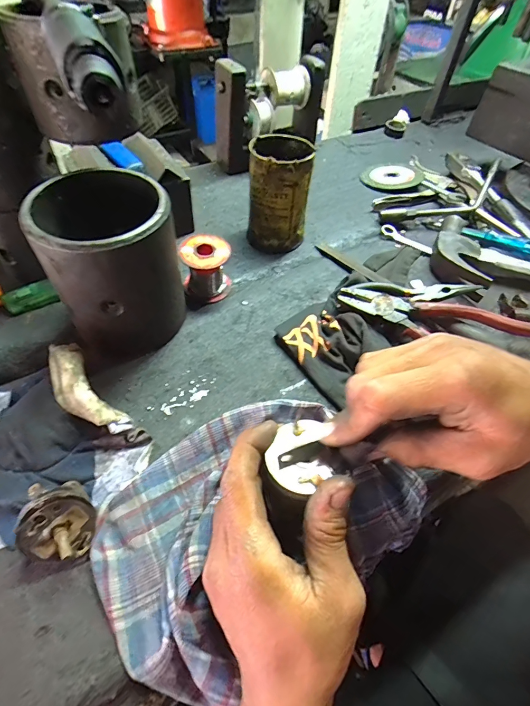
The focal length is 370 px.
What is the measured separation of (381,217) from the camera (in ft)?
1.743

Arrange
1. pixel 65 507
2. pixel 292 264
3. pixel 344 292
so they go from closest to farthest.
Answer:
pixel 65 507 < pixel 344 292 < pixel 292 264

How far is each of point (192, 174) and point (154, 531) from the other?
538 millimetres

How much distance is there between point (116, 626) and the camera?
0.749ft

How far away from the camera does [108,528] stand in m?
0.270

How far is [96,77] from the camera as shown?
0.166 m

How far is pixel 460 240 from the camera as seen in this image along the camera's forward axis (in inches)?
17.95

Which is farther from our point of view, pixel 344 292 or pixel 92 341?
pixel 344 292

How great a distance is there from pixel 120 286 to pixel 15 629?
24.1cm

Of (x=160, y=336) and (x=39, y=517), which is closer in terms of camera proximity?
(x=39, y=517)

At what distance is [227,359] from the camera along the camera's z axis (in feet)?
1.231

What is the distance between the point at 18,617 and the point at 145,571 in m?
0.083

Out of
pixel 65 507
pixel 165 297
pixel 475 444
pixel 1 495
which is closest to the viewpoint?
pixel 475 444

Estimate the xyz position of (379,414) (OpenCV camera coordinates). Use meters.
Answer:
(0.058, 0.031, 0.188)

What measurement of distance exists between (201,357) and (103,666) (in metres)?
0.242

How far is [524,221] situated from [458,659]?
0.544 m

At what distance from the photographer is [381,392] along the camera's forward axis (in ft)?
0.613

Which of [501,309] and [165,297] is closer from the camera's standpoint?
[165,297]

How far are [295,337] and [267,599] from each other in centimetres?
23.6

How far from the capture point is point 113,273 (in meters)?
0.284

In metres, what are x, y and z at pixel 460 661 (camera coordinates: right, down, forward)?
(0.215, 0.339, 0.407)

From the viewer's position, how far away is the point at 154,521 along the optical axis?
10.86 inches

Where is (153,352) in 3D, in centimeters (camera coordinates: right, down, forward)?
(-11.2, -0.1, 37.3)
